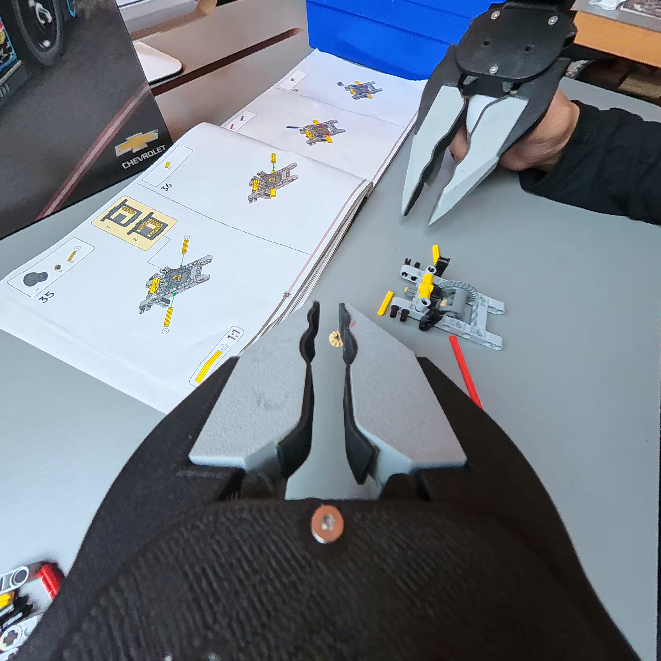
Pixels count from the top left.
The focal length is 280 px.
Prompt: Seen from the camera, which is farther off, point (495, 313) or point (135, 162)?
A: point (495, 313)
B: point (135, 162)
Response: B

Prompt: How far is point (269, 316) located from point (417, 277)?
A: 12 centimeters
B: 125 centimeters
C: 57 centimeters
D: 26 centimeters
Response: A

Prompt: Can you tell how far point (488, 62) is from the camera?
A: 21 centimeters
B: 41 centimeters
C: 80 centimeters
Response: A

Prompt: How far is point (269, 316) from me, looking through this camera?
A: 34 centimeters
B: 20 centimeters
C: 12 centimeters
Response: B

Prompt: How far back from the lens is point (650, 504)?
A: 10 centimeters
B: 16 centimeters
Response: B

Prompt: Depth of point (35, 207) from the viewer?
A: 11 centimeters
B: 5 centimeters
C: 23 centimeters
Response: C

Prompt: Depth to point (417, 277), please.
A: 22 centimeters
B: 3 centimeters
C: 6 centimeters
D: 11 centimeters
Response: A

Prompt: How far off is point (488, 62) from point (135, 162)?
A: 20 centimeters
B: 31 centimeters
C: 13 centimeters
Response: B

